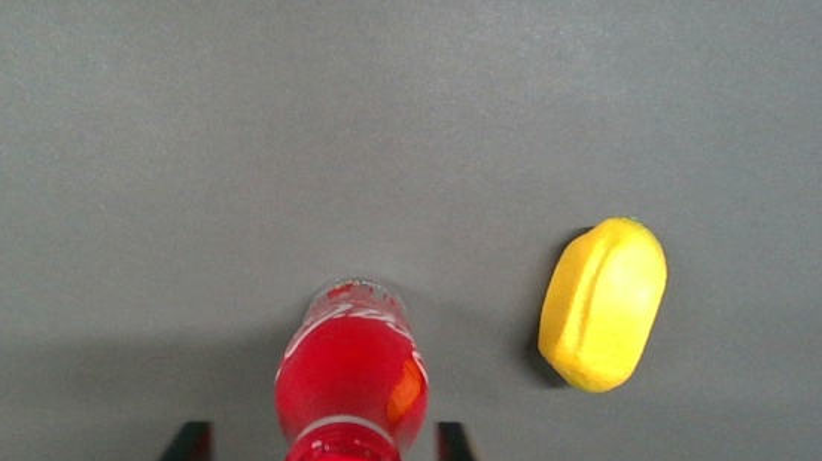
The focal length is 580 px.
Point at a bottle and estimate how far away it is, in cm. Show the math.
Location: (350, 376)
Edges: (280, 426), (420, 426)
Apparent size = 420 - 280 = 140 px
True size ~ 4.2 cm
Depth = focal length * true size / apparent size = 580 * 4.2 / 140 = 17.4 cm
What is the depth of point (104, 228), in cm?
29.2
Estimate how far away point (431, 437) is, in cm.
30.1
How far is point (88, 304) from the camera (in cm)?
29.5
